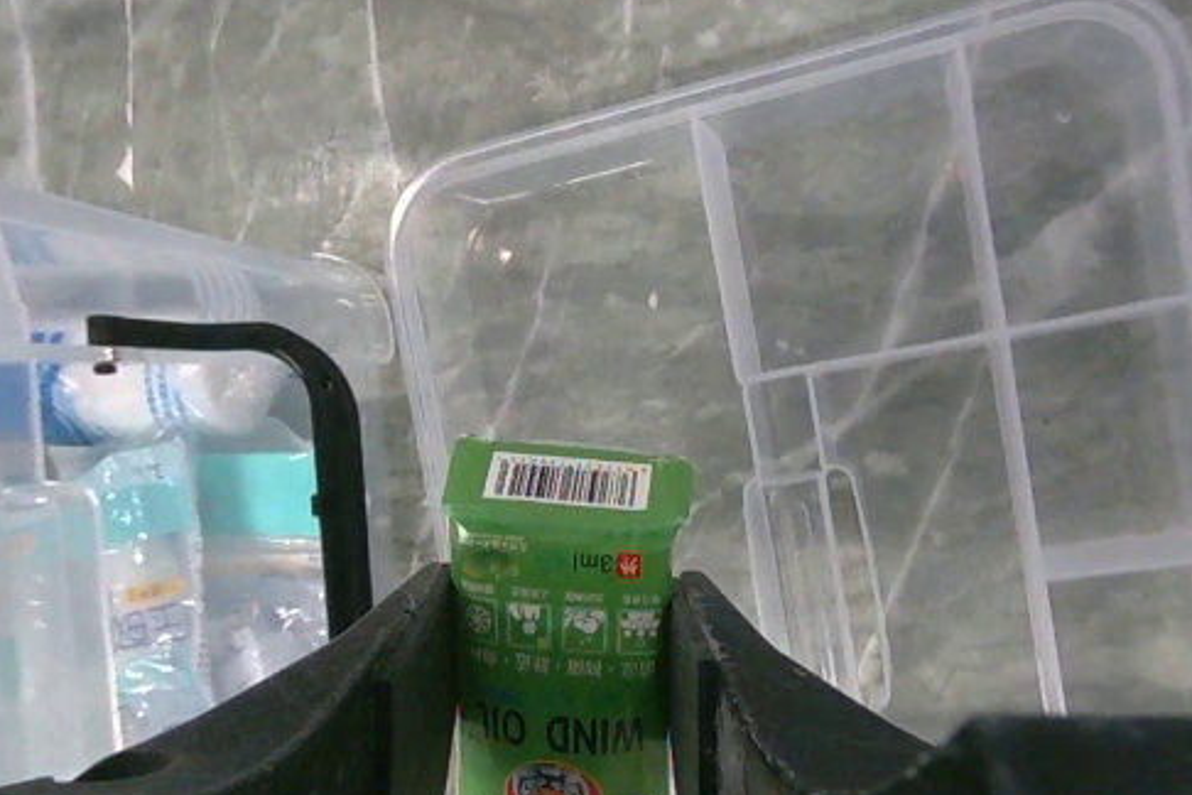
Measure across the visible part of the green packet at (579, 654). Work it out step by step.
True size: about 2.8 cm
Edge pixels: (459, 646), (654, 660)
Size in pixels = sqrt((654 - 459)^2 + (660 - 646)^2) = 196 px
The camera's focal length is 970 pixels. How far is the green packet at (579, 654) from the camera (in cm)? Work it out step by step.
Depth = focal length * true size / size in pixels = 970 * 2.8 / 196 = 13.9 cm
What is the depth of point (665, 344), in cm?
21.7
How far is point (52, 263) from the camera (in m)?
0.143
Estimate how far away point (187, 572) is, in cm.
21.5
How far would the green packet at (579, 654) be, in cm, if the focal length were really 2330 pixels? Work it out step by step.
Depth = focal length * true size / size in pixels = 2330 * 2.8 / 196 = 33.3 cm
